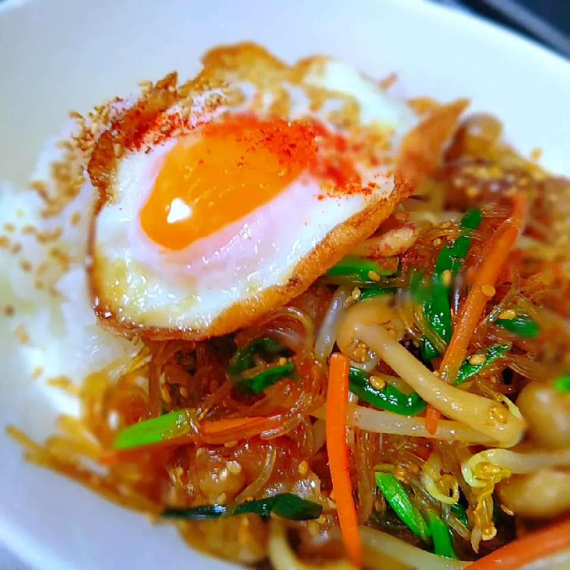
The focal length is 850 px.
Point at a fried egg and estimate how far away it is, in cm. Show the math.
Pixel: (243, 189)
Edges: (91, 275), (462, 106)
Apparent size = sqrt((462 - 91)^2 + (275 - 106)^2) = 408 px
Actual size ≈ 9.8 cm
Distance from the camera = focal length * actual size / apparent size = 850 * 9.8 / 408 = 20.4 cm
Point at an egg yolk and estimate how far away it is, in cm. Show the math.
Pixel: (224, 176)
Edges: (141, 225), (310, 126)
Apparent size = sqrt((310 - 141)^2 + (225 - 126)^2) = 196 px
Actual size ≈ 4.6 cm
Distance from the camera = focal length * actual size / apparent size = 850 * 4.6 / 196 = 19.9 cm
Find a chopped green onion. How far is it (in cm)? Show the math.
Pixel: (255, 507)
Edges: (161, 514), (321, 506)
Apparent size = sqrt((321 - 161)^2 + (514 - 506)^2) = 160 px
Actual size ≈ 3.9 cm
Distance from the camera = focal length * actual size / apparent size = 850 * 3.9 / 160 = 20.7 cm
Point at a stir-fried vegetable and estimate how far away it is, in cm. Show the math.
Pixel: (477, 300)
Edges: (426, 426), (522, 196)
Apparent size = sqrt((522 - 426)^2 + (426 - 196)^2) = 249 px
Actual size ≈ 5.9 cm
Distance from the camera = focal length * actual size / apparent size = 850 * 5.9 / 249 = 20.1 cm
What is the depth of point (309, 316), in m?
0.20
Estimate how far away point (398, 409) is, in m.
0.20
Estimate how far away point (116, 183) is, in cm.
20.2
